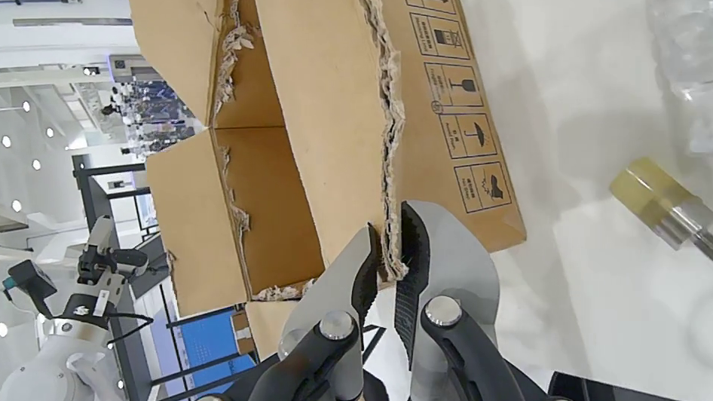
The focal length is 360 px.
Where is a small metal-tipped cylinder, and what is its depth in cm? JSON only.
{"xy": [664, 215], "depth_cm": 17.4}
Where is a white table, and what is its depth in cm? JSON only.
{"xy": [582, 86], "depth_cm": 21.3}
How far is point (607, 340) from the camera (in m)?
0.233
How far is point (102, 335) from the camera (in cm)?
51.4
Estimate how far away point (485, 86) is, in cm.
27.5
